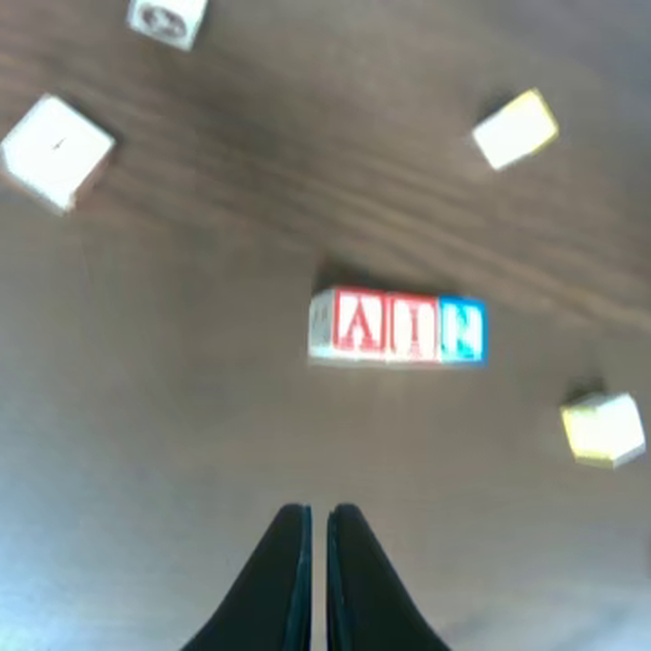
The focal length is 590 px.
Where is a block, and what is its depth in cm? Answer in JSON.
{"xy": [55, 147], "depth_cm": 23.9}
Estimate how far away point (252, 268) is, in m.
0.300
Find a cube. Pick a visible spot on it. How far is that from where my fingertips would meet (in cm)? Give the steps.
Where the fingertips would meet: pixel (309, 533), depth ≈ 9.5 cm
Cube: pixel (603, 416), depth ≈ 34.5 cm
Forward = object depth − fingertip depth = 34.5 − 9.5 = 25.0 cm
Right of the fingertips ≈ 17.1 cm
Down from the fingertips ≈ 2.0 cm
Distance = √(forward² + right² + down²) = √(25.0² + 17.1² + 2.0²) = 30.4 cm
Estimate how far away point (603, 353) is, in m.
0.394
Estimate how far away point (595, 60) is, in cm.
43.1
